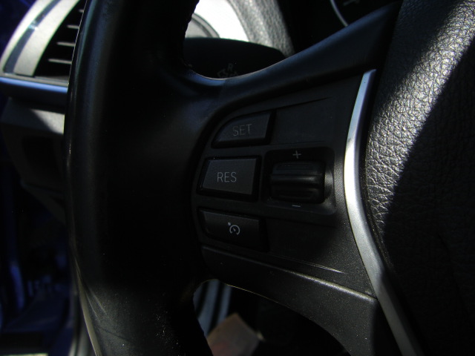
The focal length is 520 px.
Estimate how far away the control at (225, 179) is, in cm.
18.0
